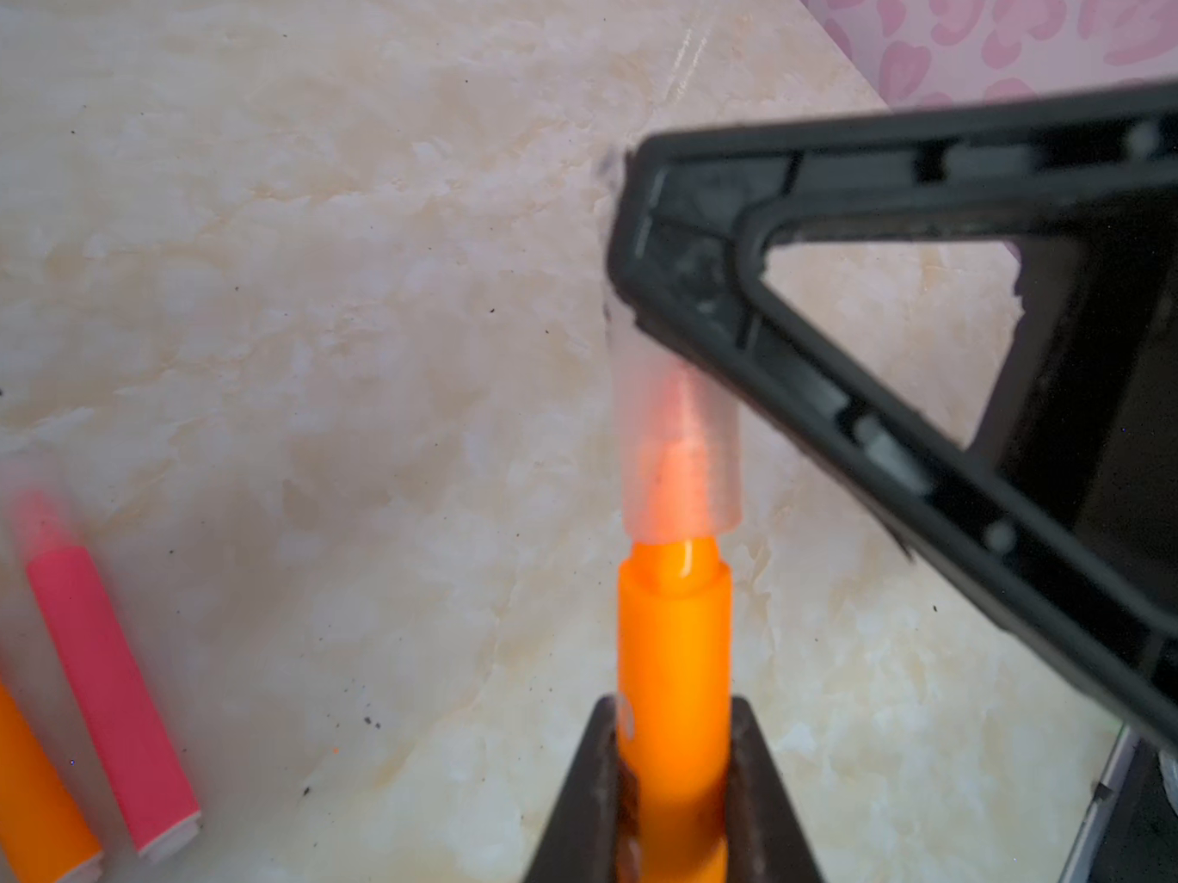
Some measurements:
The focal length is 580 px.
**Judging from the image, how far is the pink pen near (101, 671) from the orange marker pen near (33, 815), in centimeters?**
3.6 cm

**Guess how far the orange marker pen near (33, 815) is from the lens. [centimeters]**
16.4 cm

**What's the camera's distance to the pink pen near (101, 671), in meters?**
0.184 m

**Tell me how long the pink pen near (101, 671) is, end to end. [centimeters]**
14.1 cm

